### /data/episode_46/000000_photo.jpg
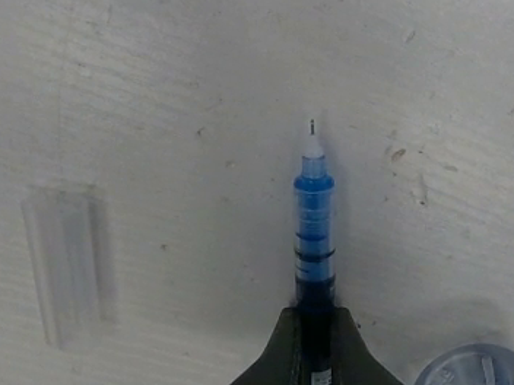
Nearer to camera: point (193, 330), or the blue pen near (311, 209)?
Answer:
It's the blue pen near (311, 209).
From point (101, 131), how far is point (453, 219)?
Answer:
Estimated: 3.3 inches.
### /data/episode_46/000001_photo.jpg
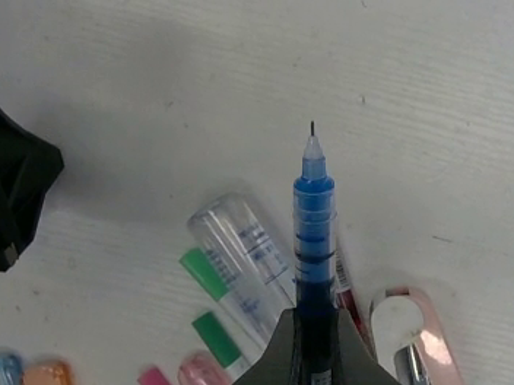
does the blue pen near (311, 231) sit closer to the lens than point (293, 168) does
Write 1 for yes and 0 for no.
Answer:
1
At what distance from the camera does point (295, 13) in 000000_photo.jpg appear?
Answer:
Roughly 4.6 inches.
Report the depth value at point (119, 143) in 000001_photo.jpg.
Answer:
Its depth is about 12.8 inches.
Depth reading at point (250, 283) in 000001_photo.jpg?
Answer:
Roughly 12.1 inches from the viewpoint.
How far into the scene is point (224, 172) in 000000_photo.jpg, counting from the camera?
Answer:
5.2 inches or so.
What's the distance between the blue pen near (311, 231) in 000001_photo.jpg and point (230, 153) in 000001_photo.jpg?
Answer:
Approximately 7.4 inches.
